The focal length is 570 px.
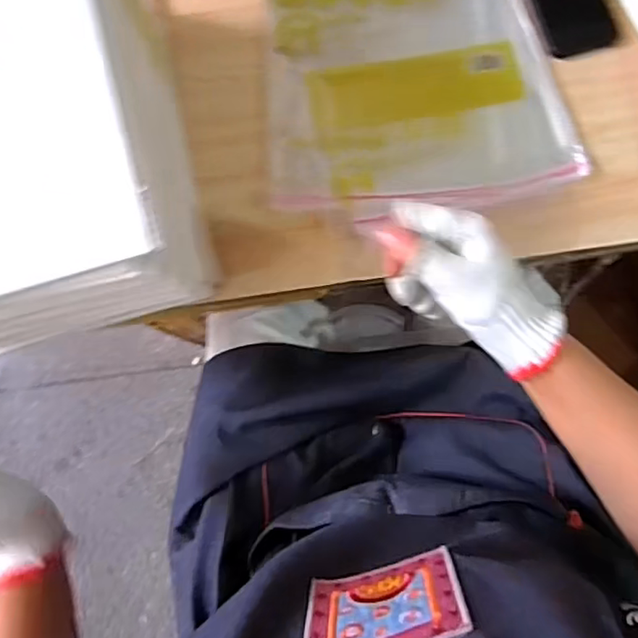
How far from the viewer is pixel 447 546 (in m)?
0.336

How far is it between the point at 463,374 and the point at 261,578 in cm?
31.2

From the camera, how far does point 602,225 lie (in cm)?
54.2

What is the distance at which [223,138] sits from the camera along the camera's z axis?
21.76 inches

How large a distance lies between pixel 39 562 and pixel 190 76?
436 mm

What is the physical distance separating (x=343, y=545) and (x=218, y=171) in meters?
0.354

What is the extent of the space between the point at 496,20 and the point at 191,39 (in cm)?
31.0

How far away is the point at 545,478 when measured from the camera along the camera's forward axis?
0.513 m

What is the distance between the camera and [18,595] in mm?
414

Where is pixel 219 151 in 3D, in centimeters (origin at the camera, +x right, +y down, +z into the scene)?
(-9.2, -16.5, 55.1)

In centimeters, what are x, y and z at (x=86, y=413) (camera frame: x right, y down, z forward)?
(-51.3, 20.2, 136.3)

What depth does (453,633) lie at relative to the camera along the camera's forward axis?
262mm

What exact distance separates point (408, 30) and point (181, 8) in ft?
0.759

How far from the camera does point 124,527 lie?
4.347 feet

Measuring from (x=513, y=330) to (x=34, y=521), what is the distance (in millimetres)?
357

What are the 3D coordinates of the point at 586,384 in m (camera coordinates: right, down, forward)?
(0.173, 0.040, 0.358)

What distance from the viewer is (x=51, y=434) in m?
1.357

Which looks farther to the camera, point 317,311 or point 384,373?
point 317,311

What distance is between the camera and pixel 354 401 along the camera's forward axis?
591 mm
